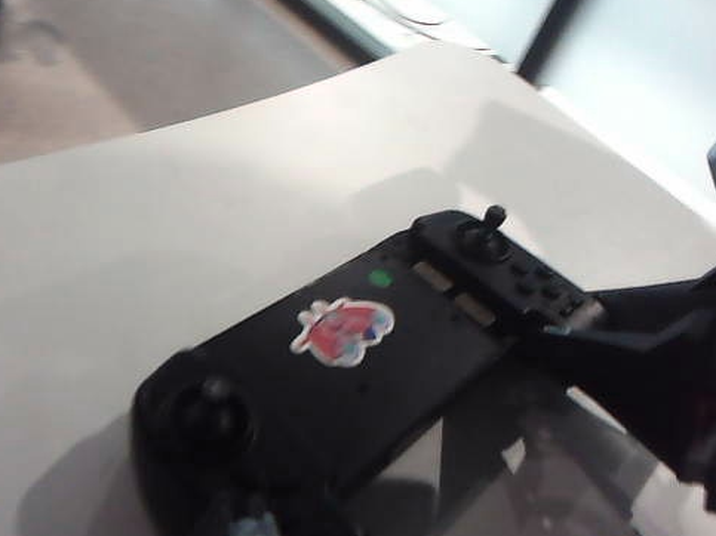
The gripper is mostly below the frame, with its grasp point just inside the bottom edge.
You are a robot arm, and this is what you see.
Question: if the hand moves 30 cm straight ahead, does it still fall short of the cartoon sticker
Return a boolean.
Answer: False

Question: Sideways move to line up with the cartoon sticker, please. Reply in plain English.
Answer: Something like 2.6 cm right.

